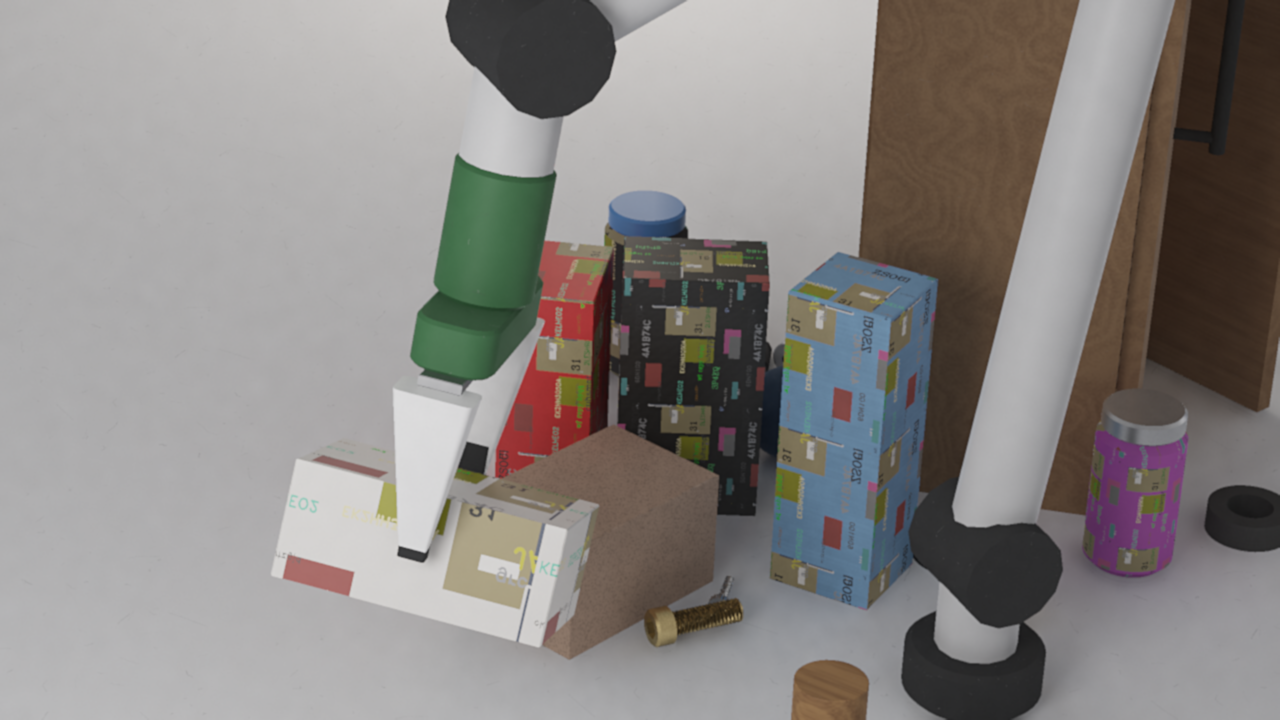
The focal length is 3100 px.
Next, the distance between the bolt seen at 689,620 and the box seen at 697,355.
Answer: Approximately 0.19 m.
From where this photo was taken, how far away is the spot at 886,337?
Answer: Approximately 1.92 m.
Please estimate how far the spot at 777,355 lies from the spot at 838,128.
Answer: Approximately 0.46 m.
